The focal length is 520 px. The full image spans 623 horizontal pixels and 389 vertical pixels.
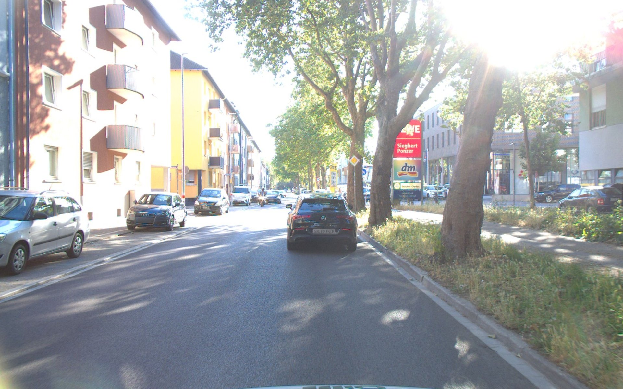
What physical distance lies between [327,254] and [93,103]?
53.3 ft

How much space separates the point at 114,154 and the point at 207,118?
27.9 meters

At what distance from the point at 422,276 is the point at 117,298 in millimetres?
4974

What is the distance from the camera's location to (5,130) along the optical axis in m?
16.5

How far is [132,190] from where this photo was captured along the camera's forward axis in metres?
28.3

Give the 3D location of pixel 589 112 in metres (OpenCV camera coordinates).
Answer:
(19.43, -5.37, 37.33)

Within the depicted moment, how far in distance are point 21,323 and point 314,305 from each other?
3572 mm

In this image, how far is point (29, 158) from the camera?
57.6 feet

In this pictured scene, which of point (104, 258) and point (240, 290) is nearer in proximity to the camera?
point (240, 290)

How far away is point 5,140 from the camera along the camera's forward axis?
16.5m

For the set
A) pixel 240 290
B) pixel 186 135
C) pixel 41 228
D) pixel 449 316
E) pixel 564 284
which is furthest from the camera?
pixel 186 135

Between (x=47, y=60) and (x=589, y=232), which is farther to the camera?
(x=47, y=60)

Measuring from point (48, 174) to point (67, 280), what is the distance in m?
11.9

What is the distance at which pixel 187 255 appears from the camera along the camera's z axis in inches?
496

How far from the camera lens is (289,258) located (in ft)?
38.2

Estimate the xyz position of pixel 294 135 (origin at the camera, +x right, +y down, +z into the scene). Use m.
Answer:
(-2.87, -6.86, 66.88)

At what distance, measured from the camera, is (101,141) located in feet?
79.8

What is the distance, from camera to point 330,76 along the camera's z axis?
92.0 ft

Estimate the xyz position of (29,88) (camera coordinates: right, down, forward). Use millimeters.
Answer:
(-9721, -3343, 17748)

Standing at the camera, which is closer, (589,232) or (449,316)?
(449,316)

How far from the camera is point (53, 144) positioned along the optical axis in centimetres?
1953

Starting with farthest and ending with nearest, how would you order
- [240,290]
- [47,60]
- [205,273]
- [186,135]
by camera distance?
[186,135], [47,60], [205,273], [240,290]

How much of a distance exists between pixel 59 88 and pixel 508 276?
61.7 feet
